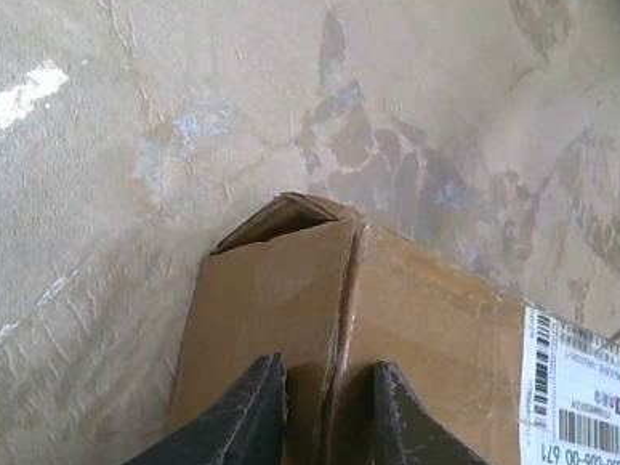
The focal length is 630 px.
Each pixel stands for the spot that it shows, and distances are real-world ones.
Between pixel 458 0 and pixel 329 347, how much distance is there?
250 mm

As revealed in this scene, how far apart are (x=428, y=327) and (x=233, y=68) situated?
11.8cm

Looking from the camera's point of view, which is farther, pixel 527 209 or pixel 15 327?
pixel 527 209

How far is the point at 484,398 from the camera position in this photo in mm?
171

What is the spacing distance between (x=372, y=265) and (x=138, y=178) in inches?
3.25

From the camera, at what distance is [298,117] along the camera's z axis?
0.239m

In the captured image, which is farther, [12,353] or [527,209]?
[527,209]

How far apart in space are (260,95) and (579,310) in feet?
0.805

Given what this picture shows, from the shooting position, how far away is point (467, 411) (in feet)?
0.541

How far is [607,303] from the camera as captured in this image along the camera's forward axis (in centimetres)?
39.3

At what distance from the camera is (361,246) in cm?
14.9

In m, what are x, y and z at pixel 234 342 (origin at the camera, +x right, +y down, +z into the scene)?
(-0.020, 0.030, 0.169)

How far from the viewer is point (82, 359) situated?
0.567 ft

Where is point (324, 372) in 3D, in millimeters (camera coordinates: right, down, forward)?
(3, 31, 137)

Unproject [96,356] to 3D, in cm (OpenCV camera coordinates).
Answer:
(-5.9, 3.5, 17.6)

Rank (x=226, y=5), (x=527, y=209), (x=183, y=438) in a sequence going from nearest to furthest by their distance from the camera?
(x=183, y=438), (x=226, y=5), (x=527, y=209)

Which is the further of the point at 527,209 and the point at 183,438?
the point at 527,209

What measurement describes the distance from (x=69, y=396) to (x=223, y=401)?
75mm

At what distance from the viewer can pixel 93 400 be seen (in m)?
0.173

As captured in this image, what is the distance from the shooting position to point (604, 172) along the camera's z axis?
41.9 cm

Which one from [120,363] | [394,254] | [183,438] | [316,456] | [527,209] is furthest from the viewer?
[527,209]

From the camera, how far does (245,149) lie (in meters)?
0.221

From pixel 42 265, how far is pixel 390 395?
105 millimetres
